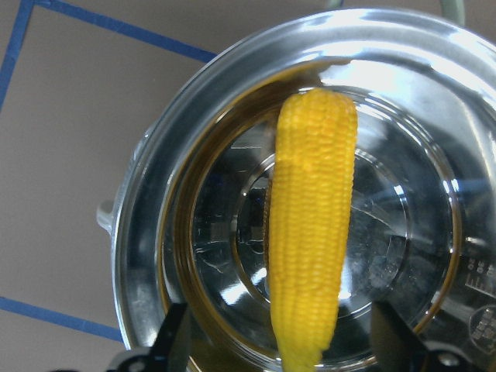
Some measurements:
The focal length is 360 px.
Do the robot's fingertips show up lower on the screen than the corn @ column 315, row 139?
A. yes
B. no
A.

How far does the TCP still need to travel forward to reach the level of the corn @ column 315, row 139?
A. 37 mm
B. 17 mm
A.

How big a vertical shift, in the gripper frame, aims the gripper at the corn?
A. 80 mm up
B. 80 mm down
A.

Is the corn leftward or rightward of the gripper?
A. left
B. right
B.

